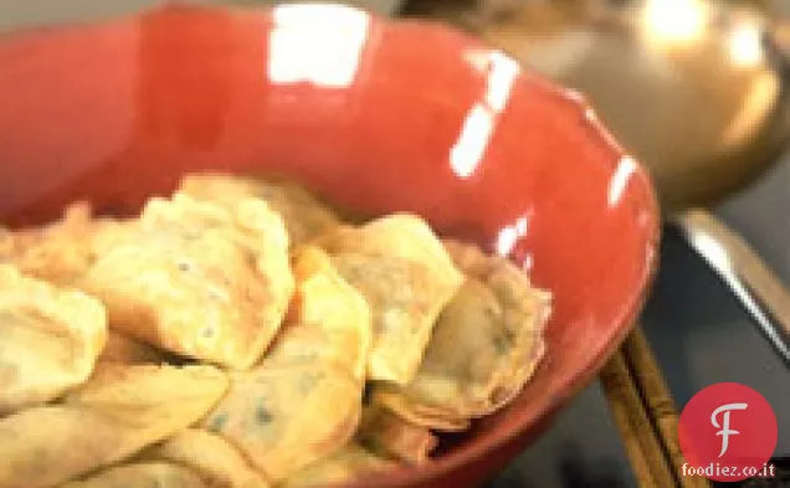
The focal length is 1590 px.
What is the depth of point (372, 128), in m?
0.68
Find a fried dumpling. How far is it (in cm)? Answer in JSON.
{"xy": [301, 379], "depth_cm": 53.9}
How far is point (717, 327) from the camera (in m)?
0.72
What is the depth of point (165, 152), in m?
0.67
